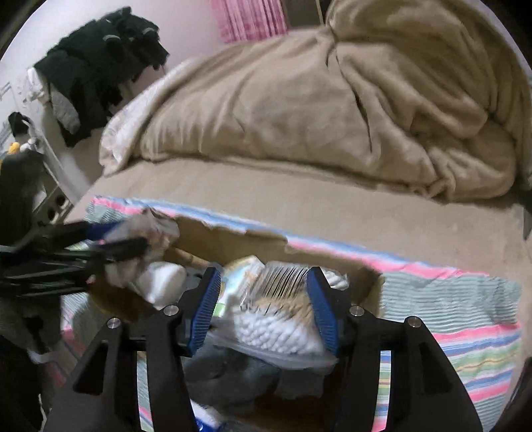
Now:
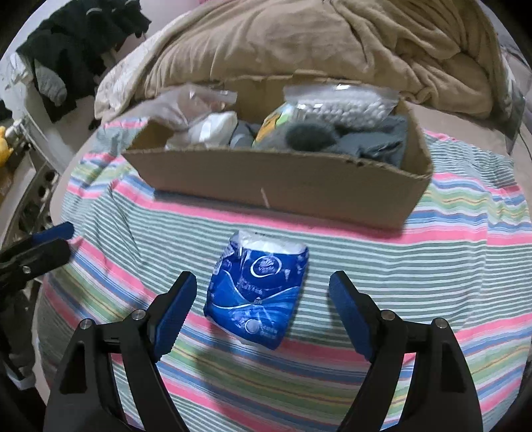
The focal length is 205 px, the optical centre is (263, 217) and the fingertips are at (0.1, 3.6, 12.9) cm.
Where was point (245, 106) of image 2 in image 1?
[202, 246]
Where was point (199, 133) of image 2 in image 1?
[148, 286]
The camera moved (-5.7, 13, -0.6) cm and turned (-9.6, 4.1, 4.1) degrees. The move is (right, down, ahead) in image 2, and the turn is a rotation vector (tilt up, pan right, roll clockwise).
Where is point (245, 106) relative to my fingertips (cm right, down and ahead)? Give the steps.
Match in image 1: (202, 246)
Lens distortion: too large to triangulate
Depth: about 21.4 cm
Right of the camera: about -2.1 cm
Down from the camera: about -13.0 cm
From the fingertips = (right, down, depth) - fingertips = (-2.1, -13.0, 21.4) - (0.1, 3.6, 12.9) = (-2.2, -16.6, 8.5) cm
Between the fingers? no
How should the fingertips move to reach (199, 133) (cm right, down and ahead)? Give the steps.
Match in image 1: (148, 286)
Lens distortion: too large to triangulate
Depth: about 17.3 cm
Right of the camera: about -6.0 cm
Down from the camera: about -7.9 cm
From the fingertips = (right, down, depth) - fingertips = (-6.0, -7.9, 17.3) - (0.1, 3.6, 12.9) = (-6.1, -11.5, 4.4) cm
Between the fingers? no
